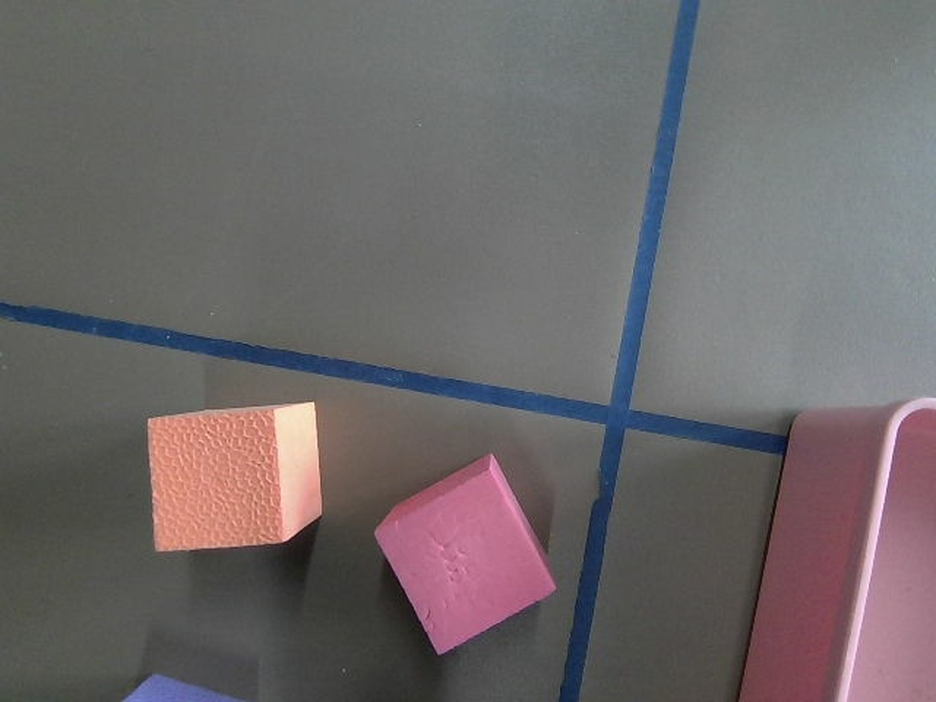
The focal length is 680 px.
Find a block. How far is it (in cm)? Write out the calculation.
Pixel: (459, 544)
Opposite edges: (403, 587), (527, 521)
Apparent size = √((527 − 403)² + (587 − 521)²) = 140 px
Actual size ≈ 6.2 cm
Depth = focal length × actual size ÷ apparent size = 680 × 6.2 ÷ 140 = 30.1 cm
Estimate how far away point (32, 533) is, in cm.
36.9
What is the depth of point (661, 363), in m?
0.353
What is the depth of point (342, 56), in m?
0.364
